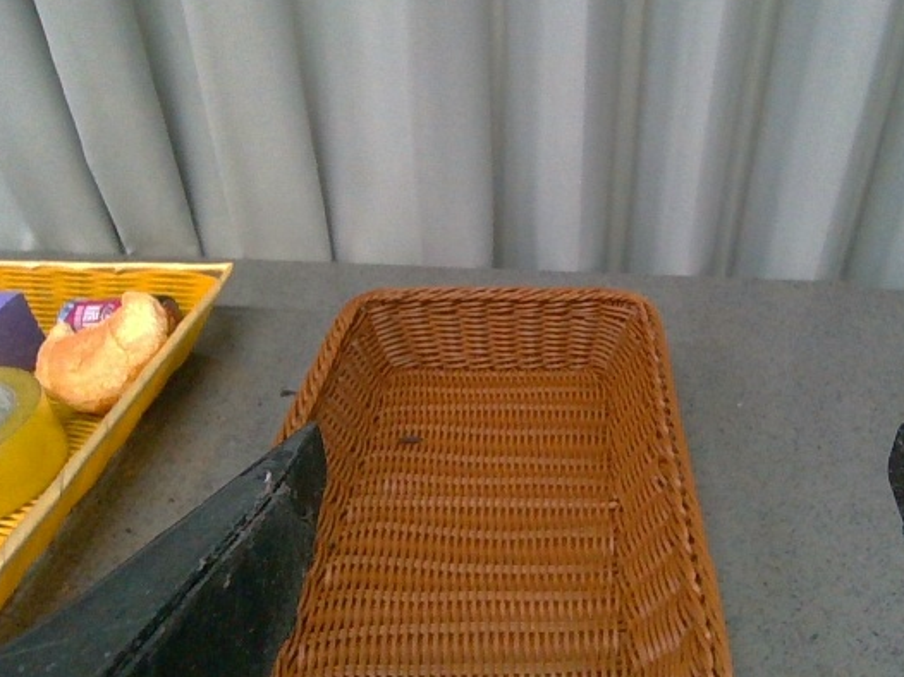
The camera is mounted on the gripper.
How much more forward travel do the fingers need to be level with the brown basket near (513, 542) in metres? Tell me briefly. 0.204 m along the approach axis.
How much more forward travel do the fingers need to be level with the yellow basket near (24, 533) in metres? Tell me briefly. 0.167 m along the approach axis.
From what the wrist cam shows, up or down to be dead-on the brown basket near (513, 542)? Tell me briefly. In the picture, down.
